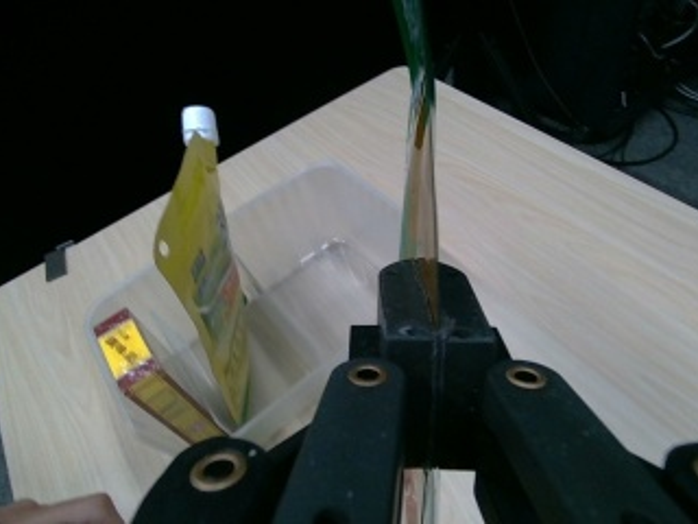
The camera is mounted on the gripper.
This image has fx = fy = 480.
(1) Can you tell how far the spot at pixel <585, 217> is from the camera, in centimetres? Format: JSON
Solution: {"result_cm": 44.2}
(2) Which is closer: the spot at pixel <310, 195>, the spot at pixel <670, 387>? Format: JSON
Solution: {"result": "spot at pixel <670, 387>"}
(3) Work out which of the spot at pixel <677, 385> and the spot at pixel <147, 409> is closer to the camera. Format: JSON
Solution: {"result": "spot at pixel <147, 409>"}
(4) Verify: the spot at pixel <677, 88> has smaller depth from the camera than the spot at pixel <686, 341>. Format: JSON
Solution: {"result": false}
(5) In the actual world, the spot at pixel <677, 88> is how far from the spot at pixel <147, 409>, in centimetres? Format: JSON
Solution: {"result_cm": 186.2}
